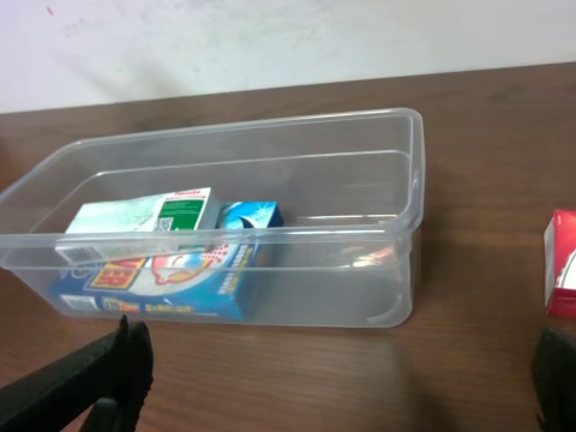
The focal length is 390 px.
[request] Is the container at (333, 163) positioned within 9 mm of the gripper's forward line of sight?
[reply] no
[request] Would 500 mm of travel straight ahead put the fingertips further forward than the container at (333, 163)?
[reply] yes
